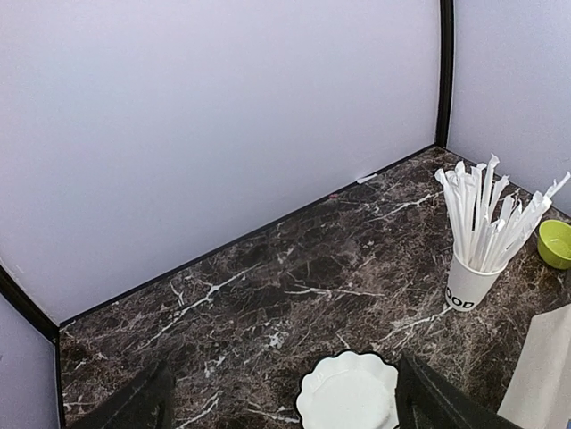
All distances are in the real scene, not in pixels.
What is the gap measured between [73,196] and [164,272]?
9.94 inches

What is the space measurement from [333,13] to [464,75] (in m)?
0.467

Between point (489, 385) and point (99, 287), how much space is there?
714 mm

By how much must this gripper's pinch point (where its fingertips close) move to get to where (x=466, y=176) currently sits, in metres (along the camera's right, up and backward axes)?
(0.234, 0.103, -0.241)

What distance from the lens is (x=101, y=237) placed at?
507 millimetres

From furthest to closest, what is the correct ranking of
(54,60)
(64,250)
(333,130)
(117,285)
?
(333,130) > (117,285) > (64,250) > (54,60)

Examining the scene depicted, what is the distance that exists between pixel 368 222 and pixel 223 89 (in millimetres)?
388

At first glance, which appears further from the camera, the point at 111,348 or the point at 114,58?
the point at 111,348

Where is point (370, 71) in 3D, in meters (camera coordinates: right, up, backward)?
(0.213, 0.331, -0.629)

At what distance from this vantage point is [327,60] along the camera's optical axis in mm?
566

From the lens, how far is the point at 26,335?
433mm

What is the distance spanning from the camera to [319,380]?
36.0 cm

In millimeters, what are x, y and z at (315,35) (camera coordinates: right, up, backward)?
(73, 351, -525)

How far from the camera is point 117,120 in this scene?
0.433 m

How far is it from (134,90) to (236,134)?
0.676 ft

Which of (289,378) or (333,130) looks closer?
(289,378)

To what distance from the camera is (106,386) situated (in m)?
0.401

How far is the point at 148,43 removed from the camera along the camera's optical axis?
1.307 ft

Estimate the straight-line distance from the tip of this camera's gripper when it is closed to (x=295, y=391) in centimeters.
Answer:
34.0

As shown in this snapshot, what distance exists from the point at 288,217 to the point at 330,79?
1.032ft

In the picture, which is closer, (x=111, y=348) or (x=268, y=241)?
(x=111, y=348)

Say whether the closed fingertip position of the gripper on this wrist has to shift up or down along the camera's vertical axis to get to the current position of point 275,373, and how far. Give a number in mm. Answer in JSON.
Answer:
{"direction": "down", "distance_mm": 173}

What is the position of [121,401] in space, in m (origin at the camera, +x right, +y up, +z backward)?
(-0.041, -0.049, -0.063)

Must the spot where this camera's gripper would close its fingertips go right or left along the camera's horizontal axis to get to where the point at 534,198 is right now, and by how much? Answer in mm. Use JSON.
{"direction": "right", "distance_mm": 294}

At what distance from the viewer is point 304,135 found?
0.628 metres

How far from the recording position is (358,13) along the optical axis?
1.773ft

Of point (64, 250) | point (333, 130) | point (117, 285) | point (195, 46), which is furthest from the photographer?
point (333, 130)
